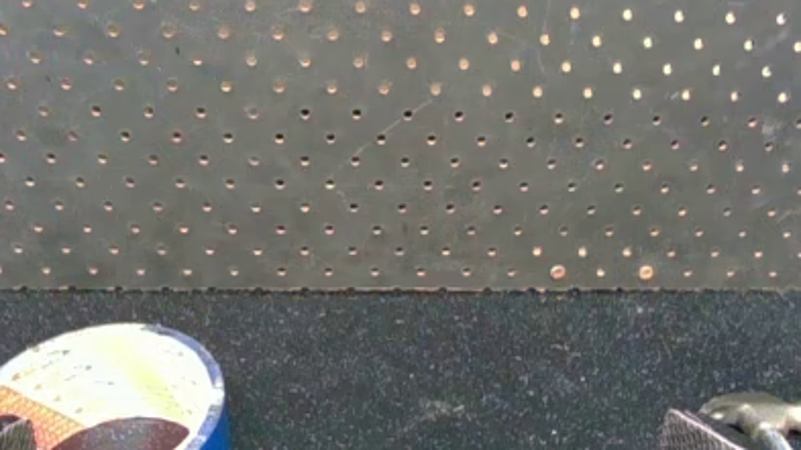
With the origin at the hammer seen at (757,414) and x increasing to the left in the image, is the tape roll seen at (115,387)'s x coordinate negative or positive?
positive
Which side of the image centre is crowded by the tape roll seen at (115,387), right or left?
left
